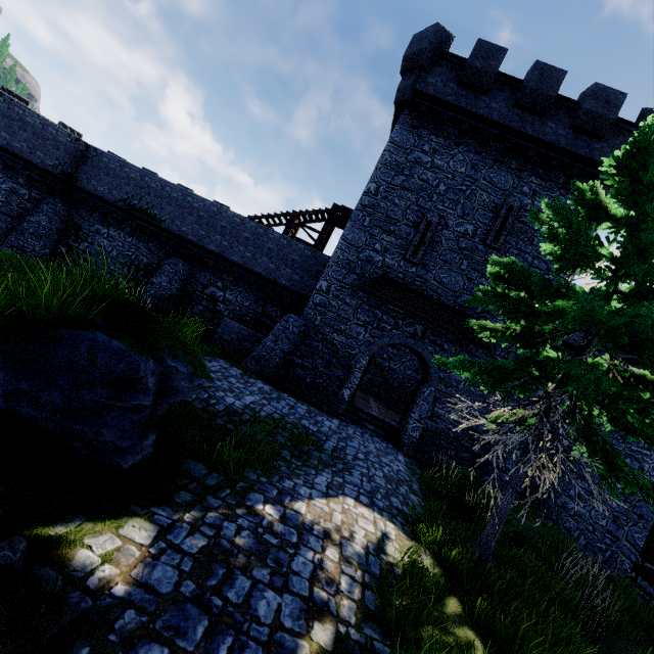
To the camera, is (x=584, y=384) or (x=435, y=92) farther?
(x=435, y=92)

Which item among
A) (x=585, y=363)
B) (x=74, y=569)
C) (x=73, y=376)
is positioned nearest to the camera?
(x=74, y=569)

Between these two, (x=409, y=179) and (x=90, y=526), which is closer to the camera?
(x=90, y=526)

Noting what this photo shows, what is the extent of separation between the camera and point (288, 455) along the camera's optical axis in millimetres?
7863

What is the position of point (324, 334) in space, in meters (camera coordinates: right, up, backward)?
(-0.11, -0.34, -14.59)

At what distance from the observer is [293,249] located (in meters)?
18.1

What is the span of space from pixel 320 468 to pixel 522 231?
1307 cm

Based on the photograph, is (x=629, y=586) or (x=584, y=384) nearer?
(x=584, y=384)

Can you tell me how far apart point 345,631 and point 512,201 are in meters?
15.8

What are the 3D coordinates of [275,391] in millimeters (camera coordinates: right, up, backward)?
(-1889, -2375, -11969)

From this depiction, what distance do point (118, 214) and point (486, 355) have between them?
69.8ft

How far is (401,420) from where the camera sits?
15.3 m

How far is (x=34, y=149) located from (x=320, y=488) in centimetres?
2391

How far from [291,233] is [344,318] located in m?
8.75

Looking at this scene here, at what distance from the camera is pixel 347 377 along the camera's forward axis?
14.4 meters

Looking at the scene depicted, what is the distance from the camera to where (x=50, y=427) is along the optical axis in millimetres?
3578

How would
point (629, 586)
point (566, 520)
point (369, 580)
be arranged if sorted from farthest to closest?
point (566, 520), point (629, 586), point (369, 580)

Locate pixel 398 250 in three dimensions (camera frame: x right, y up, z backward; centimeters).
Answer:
(316, 338, -1453)

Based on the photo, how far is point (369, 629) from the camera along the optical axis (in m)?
3.65

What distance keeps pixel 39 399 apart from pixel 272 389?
28.4 ft

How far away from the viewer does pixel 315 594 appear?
3.77 m

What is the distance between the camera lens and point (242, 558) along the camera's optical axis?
376cm

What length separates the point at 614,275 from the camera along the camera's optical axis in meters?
6.06
